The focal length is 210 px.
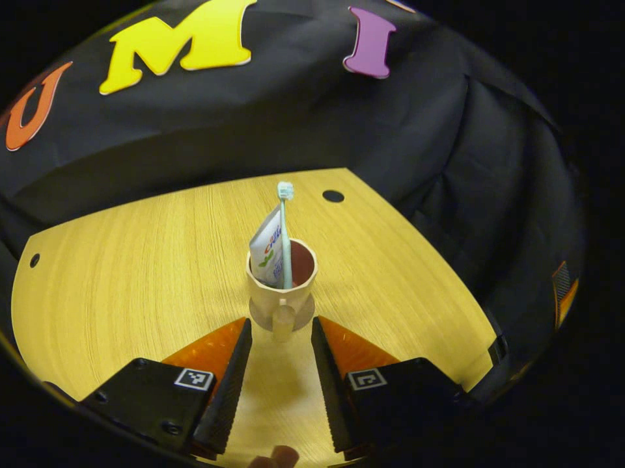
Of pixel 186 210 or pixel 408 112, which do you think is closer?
pixel 186 210

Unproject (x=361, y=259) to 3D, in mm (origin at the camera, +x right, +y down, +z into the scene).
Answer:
(82, 48, 340)

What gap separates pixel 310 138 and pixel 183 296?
1.396 ft

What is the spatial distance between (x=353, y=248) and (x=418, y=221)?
0.43 m

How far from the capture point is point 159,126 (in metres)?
0.24

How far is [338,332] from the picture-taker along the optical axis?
11.7 cm

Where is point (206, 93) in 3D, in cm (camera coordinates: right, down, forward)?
(-15.6, -25.6, 22.4)

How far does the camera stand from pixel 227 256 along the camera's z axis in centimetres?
29.4

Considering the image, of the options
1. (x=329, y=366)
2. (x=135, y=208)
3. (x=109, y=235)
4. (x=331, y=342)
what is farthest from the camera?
(x=135, y=208)

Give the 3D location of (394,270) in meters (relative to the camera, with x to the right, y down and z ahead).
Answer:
(0.142, 0.070, 0.335)

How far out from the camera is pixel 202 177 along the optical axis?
382 mm

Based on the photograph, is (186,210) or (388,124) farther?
(388,124)

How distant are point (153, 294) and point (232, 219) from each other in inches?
7.81

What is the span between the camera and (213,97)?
236 millimetres

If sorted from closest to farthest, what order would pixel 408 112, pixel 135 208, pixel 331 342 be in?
1. pixel 331 342
2. pixel 135 208
3. pixel 408 112

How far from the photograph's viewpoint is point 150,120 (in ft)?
0.71

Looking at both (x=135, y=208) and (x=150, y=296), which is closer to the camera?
(x=150, y=296)

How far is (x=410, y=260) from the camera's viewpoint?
1.180 feet

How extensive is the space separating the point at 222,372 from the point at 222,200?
1.218ft

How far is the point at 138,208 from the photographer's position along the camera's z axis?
1.058 feet

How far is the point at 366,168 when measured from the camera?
53.3 cm

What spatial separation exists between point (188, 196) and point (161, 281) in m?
0.22

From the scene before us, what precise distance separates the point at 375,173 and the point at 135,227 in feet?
1.98
